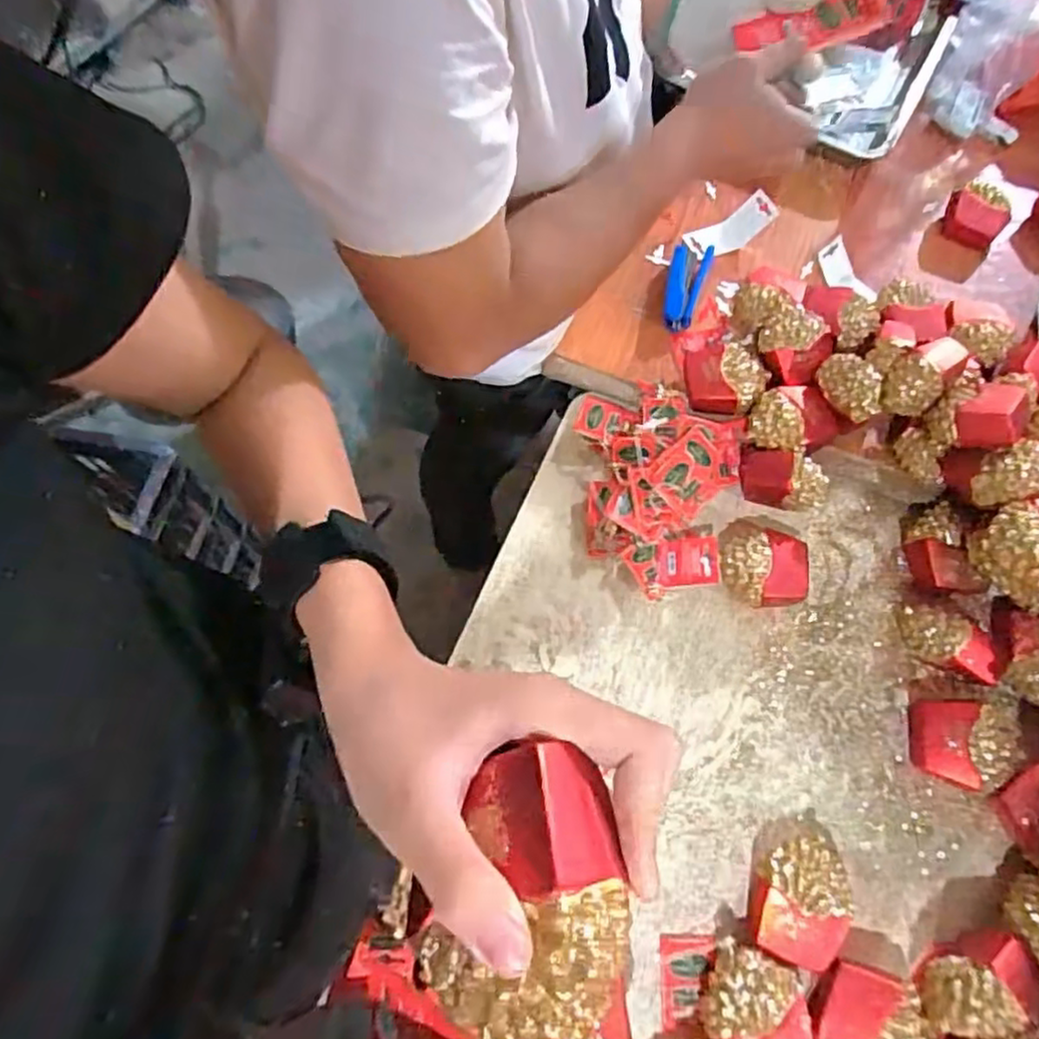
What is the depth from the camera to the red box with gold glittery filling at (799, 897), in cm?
53.8
